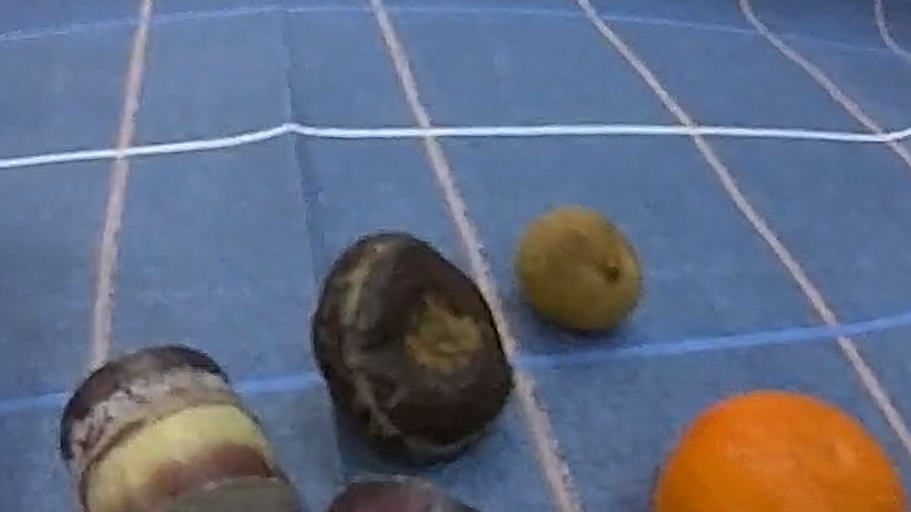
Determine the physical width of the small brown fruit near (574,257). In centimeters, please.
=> ~2.9 centimeters
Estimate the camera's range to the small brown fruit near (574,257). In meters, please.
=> ~0.174 meters
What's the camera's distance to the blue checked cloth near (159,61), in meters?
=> ~0.260 meters
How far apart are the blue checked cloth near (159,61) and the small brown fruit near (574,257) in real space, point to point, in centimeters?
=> ~16.6 centimeters
